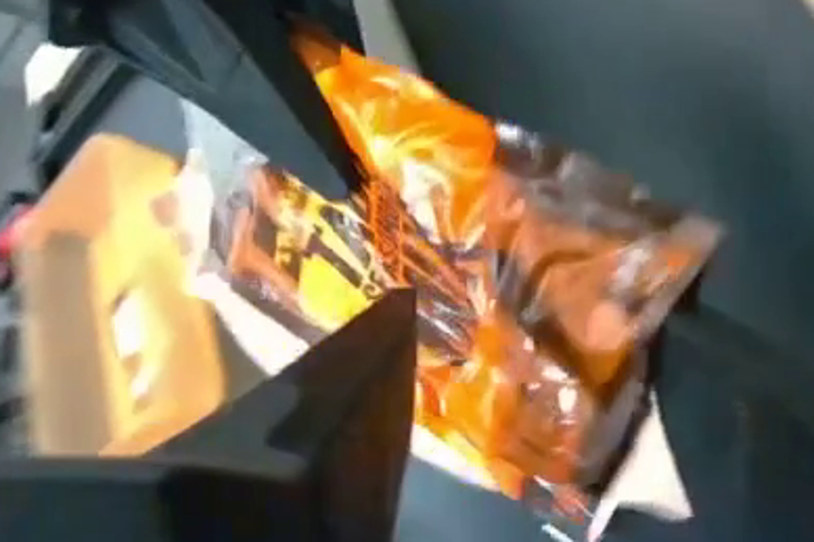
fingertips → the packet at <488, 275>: 13 mm
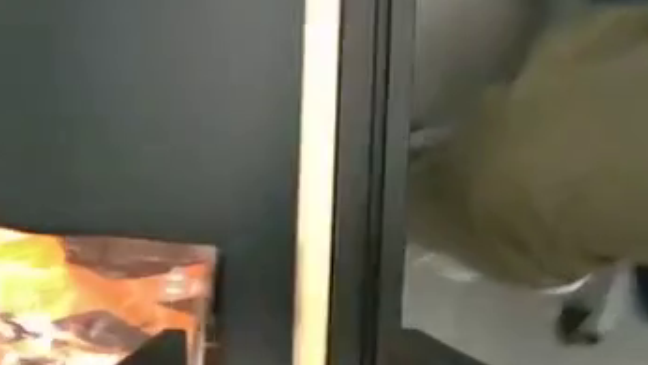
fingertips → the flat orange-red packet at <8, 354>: 88 mm
